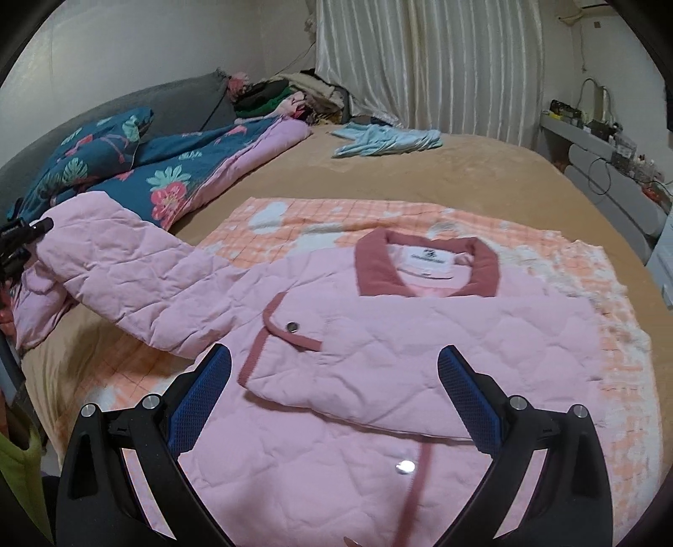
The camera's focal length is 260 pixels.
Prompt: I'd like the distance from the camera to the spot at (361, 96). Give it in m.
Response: 2.077 m

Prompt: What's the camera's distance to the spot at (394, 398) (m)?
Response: 0.200 m

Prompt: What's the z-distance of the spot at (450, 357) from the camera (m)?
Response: 0.096 m

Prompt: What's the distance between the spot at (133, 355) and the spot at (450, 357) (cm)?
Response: 44.7 cm

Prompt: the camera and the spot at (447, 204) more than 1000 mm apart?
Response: No

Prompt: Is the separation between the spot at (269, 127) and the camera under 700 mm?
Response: No

